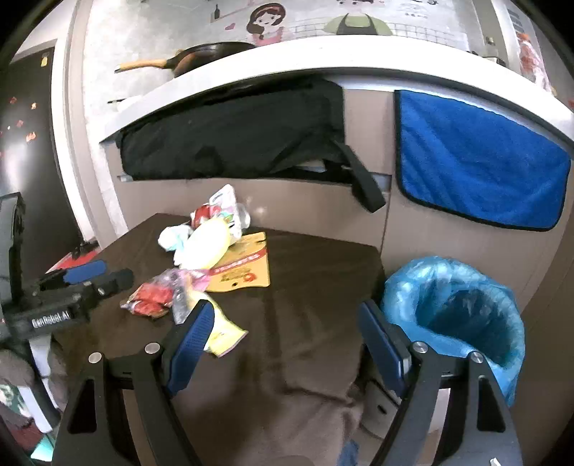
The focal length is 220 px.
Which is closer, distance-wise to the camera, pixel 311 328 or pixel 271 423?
pixel 271 423

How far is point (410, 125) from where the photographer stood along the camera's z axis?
0.231m

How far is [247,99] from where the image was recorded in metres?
0.312

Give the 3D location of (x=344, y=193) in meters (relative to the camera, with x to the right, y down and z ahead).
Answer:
(0.095, -0.079, 0.342)

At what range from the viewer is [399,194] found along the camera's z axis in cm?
30.0

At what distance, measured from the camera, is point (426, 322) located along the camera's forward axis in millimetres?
291

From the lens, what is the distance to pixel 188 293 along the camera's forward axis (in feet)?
0.759

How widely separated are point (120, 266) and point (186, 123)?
0.322 meters

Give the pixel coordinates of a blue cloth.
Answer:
(477, 161)

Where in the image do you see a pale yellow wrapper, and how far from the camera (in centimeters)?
(226, 333), 21.8 centimeters

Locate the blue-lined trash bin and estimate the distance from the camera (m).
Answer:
(463, 308), 0.267 m

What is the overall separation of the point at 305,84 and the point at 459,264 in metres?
0.373

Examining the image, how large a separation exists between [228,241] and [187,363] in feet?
0.868

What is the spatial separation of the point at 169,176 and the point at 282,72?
365mm

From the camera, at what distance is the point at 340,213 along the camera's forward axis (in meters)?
0.363

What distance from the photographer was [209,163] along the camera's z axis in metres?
0.400

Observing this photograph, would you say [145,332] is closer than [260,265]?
Yes

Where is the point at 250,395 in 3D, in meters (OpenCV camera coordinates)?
(-0.033, 0.145, 0.171)

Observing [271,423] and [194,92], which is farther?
[194,92]

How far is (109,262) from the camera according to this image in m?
0.367
